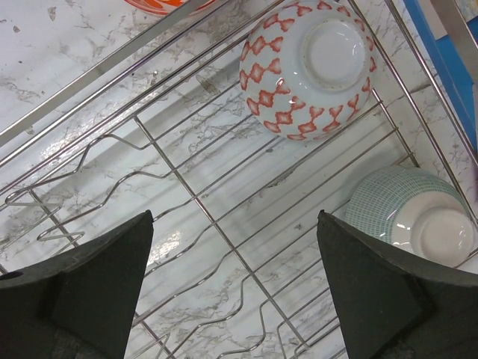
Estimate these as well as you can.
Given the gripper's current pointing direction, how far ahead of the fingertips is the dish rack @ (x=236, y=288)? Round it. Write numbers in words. three centimetres
